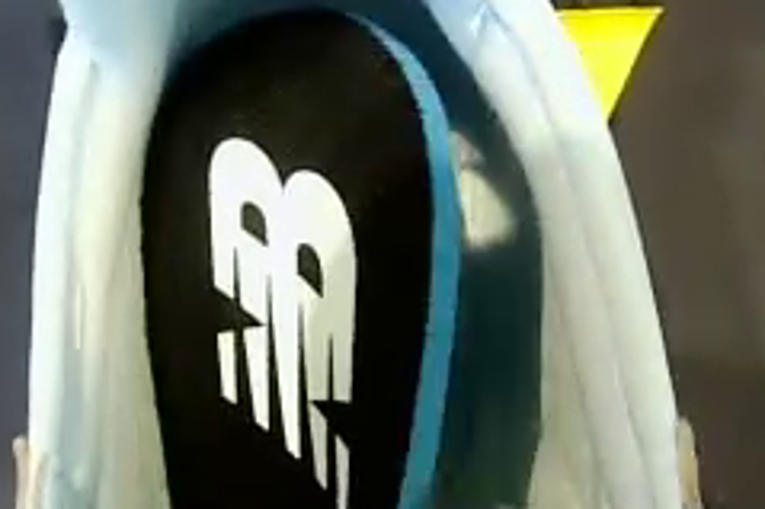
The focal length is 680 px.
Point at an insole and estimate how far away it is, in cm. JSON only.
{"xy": [302, 225], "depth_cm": 10.2}
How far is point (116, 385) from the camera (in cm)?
9.7
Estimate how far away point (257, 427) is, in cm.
10.8
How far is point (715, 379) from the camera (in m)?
0.15
